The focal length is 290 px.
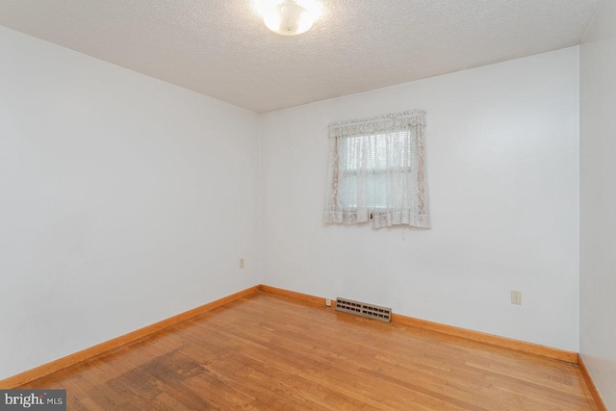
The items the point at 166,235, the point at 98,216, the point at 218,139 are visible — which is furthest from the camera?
the point at 218,139

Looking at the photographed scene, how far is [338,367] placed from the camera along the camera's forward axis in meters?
2.10

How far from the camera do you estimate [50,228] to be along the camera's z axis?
2.09 meters

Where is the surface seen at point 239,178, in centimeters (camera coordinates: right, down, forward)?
(-86, -34, 362)

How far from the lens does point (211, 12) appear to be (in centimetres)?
175

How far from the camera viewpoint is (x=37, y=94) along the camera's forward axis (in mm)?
2021

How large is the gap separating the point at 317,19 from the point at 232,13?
0.52m

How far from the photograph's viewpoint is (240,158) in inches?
143

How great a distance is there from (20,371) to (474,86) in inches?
159

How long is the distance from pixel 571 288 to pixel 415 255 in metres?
1.14

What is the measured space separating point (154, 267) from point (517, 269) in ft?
10.5

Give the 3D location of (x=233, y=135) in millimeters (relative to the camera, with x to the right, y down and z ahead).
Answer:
(-917, -864, 3541)

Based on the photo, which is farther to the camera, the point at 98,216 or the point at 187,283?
the point at 187,283

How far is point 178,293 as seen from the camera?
2.94 meters

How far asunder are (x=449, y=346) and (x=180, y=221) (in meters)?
2.74

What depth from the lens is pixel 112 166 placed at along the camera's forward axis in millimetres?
2430

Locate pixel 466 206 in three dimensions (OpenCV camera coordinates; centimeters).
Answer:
(141, 1, 256)

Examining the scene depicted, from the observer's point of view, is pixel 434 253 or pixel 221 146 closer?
pixel 434 253

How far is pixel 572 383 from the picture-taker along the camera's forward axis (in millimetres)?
1906

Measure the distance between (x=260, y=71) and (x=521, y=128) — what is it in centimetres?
223

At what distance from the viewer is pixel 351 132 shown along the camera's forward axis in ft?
10.2

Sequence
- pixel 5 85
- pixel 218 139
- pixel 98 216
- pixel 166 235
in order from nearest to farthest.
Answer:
pixel 5 85 → pixel 98 216 → pixel 166 235 → pixel 218 139
